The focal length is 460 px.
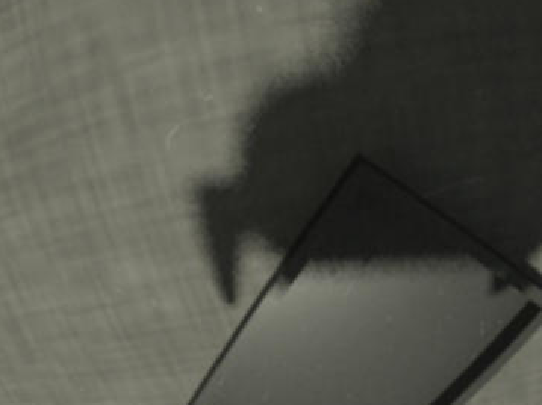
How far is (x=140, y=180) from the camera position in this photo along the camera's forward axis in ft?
0.55

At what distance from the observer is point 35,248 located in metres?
0.18

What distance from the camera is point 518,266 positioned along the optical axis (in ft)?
0.53

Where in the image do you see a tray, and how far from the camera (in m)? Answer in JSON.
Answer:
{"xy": [365, 337], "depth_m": 0.175}

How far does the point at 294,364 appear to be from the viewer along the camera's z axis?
0.18 meters

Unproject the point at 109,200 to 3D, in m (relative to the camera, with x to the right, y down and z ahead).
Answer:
(-0.063, -0.002, 0.172)

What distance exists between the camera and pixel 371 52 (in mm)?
145

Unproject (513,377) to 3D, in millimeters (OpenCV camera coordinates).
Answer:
(110, 80, 179)

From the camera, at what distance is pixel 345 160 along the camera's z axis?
15.7 cm

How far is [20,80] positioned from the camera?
161 millimetres

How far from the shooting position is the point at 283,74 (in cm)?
15.0
